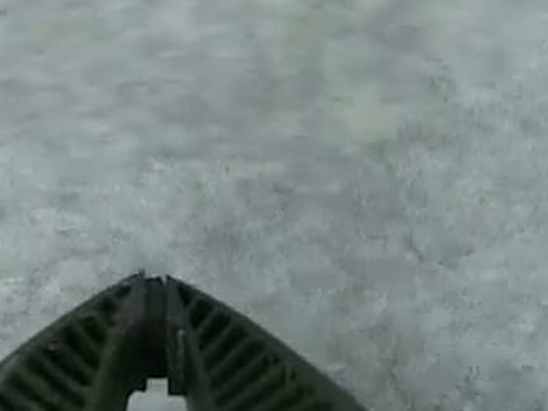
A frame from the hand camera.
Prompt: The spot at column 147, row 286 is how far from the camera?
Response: 0.130 metres

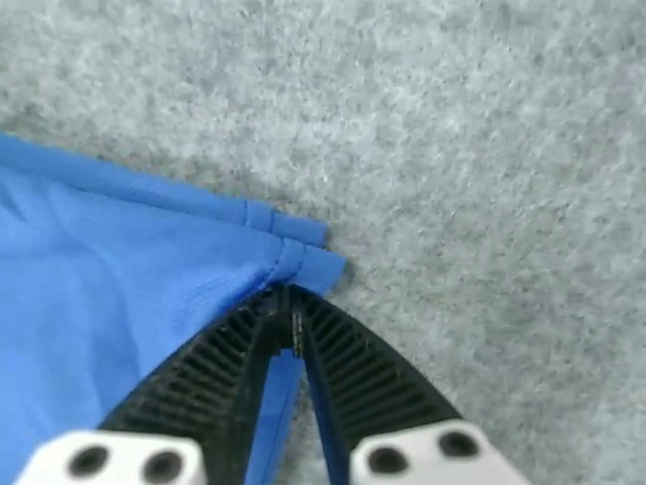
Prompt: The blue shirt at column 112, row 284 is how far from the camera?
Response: 0.124 metres

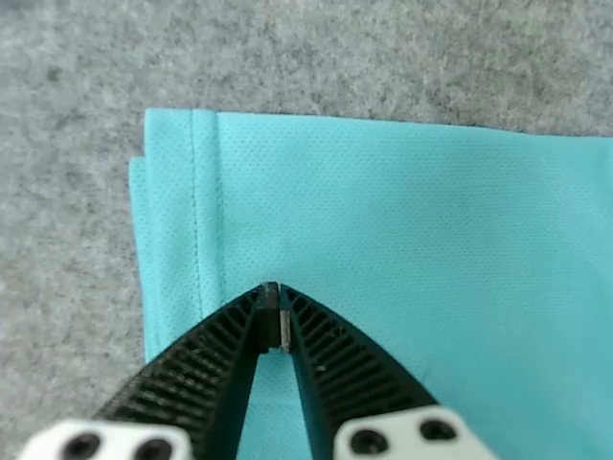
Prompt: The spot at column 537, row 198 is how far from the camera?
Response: 0.143 metres

